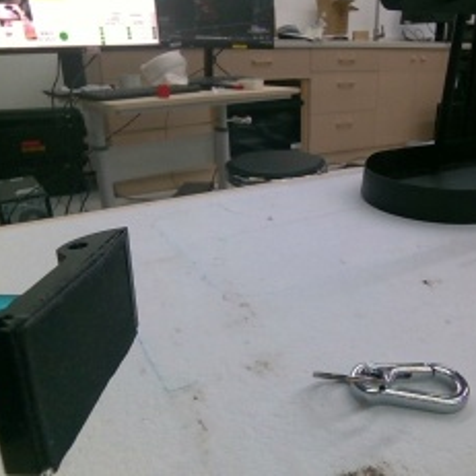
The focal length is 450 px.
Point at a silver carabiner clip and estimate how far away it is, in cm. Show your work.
Pixel: (402, 384)
Edge pixels: (316, 371), (469, 392)
Apparent size = √((469 - 316)² + (392 - 371)²) = 154 px
True size ≈ 6.5 cm
Depth = focal length · true size / apparent size = 450 · 6.5 / 154 = 19.0 cm
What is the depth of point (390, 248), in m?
0.331
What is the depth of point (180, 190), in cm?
253.5
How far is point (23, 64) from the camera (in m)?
2.506
